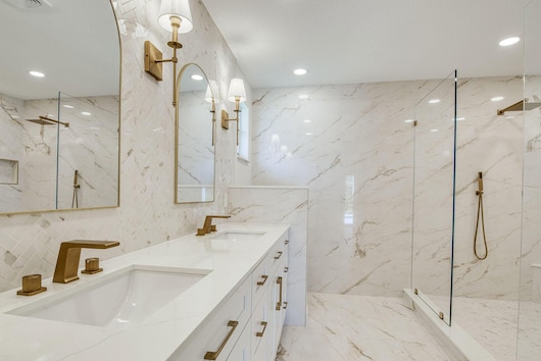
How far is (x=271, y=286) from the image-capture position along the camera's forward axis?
154 centimetres

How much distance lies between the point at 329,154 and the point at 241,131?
111 cm

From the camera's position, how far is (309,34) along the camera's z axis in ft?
7.88

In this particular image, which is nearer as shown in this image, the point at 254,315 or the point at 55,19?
the point at 55,19

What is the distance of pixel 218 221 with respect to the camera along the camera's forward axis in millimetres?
2448

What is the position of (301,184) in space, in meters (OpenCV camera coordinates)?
(0.38, 0.05, 3.49)

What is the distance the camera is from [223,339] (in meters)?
0.74

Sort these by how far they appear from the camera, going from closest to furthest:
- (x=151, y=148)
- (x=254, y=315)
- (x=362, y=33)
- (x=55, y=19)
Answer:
(x=55, y=19), (x=254, y=315), (x=151, y=148), (x=362, y=33)

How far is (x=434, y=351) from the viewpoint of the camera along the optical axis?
2144 mm

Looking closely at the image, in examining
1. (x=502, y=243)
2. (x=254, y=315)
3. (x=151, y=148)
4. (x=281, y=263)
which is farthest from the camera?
(x=502, y=243)

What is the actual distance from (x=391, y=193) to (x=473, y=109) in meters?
1.28

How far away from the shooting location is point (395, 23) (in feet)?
7.44

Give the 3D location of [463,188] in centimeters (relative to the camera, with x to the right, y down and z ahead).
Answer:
(217, 10, 324)

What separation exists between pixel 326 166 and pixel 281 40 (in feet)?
5.03

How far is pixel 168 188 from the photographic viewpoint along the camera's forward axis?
1.54m

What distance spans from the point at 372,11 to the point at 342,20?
21cm

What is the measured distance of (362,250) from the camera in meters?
3.32

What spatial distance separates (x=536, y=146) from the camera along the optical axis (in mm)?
1636

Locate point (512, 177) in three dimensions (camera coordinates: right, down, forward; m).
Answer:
(2.63, -0.02, 3.16)

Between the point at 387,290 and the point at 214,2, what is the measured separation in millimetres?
3327

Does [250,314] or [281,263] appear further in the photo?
[281,263]

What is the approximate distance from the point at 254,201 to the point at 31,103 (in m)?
1.95
